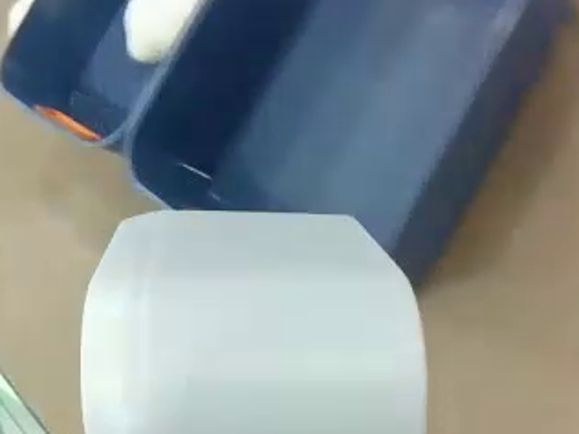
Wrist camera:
Operator: How far is the point at column 99, row 379 from me, looking through this camera?
Robot: Depth: 87 millimeters.
Operator: Quick one: depth of the point at column 490, row 361?
Robot: That's 376 millimeters.
Operator: Depth reading at the point at column 268, row 379?
Robot: Close to 88 millimeters.
Operator: Relative to the camera, is the point at column 415, row 138 farther off than the point at column 143, row 262?
Robot: Yes
Operator: What depth would a depth sensor at the camera report for the point at column 174, row 403?
Robot: Roughly 86 millimeters from the viewpoint.
Operator: What distance separates the point at column 446, row 174 from the camera?
Robot: 344 millimeters or so.
